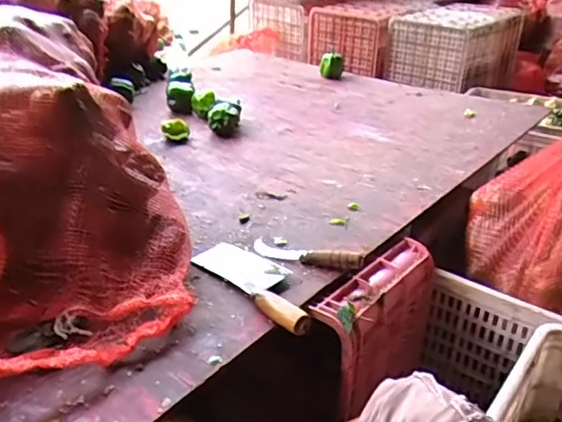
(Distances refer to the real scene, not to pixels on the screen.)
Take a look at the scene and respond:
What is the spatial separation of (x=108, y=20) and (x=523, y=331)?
138.6cm

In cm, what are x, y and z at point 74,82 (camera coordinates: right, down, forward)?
(-31.1, -19.4, 82.4)

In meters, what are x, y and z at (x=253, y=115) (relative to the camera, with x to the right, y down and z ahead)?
(-0.081, -0.277, 1.578)

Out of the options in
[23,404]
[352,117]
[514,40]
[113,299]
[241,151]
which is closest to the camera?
[23,404]

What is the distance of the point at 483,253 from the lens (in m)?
1.01

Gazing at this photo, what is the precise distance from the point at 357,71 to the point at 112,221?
1854mm

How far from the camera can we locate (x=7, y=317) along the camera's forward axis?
2.384ft

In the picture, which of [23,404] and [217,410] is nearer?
[23,404]

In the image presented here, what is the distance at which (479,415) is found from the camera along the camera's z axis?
1.849ft

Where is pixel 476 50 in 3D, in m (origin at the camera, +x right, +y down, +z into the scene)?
(0.734, -0.603, 2.056)

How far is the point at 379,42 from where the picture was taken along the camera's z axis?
2266 mm

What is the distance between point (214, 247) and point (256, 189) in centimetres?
23.9

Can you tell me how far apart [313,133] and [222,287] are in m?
0.69

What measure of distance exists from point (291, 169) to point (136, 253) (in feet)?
1.57

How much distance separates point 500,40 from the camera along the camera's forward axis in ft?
7.02

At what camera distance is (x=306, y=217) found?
39.61 inches

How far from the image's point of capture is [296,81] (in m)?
1.87

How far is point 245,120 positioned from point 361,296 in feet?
2.76

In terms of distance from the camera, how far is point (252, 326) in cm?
73.2

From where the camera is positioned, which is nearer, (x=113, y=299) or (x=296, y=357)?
(x=113, y=299)

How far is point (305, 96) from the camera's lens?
172.3 cm

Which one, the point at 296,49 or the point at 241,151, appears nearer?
the point at 241,151

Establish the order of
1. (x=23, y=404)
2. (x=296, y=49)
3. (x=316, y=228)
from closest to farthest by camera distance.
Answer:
(x=23, y=404) < (x=316, y=228) < (x=296, y=49)
